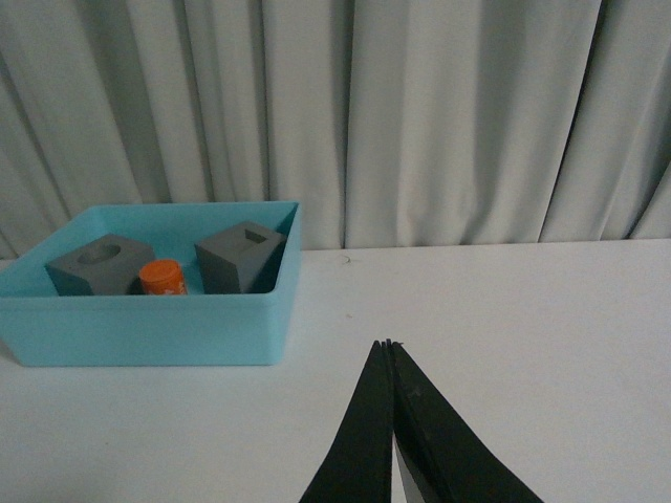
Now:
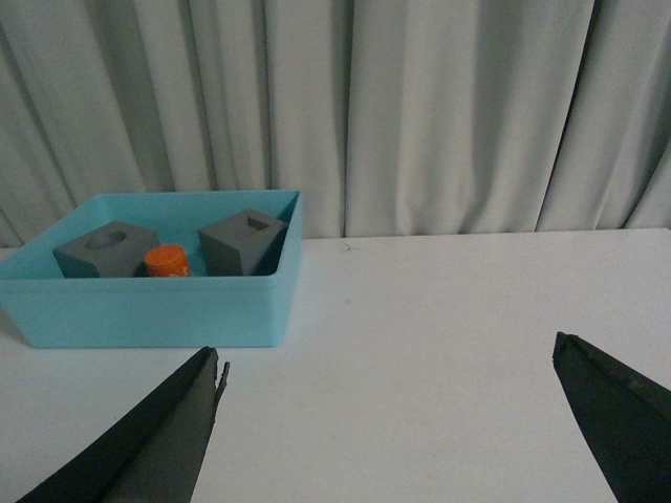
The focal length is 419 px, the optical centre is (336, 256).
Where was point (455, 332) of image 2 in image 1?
[458, 349]
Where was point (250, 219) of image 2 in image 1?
[247, 232]
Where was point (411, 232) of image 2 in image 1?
[412, 243]
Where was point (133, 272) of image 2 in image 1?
[127, 288]
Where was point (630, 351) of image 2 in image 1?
[639, 369]
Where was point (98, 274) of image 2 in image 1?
[91, 290]
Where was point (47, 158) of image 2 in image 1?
[41, 169]
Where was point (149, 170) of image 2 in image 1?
[145, 181]
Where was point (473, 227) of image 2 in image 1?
[475, 238]
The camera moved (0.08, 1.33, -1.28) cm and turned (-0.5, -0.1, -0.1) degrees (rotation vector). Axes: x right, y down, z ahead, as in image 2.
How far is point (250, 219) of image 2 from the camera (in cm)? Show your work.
Match in image 1: (247, 232)
Lens distortion: small
Without the rotation = (247, 232) rotated by (0.5, 0.1, 0.1) degrees = (248, 228)
Disparity in y = 228 - 219 = 9 px, too small to triangulate
Depth: about 58.5 cm
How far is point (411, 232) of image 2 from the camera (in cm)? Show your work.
Match in image 1: (412, 243)
Lens distortion: small
Without the rotation = (412, 243) rotated by (0.5, 0.1, 0.1) degrees = (413, 239)
Disparity in y = 239 - 232 = 7 px, too small to triangulate
Depth: about 71.7 cm
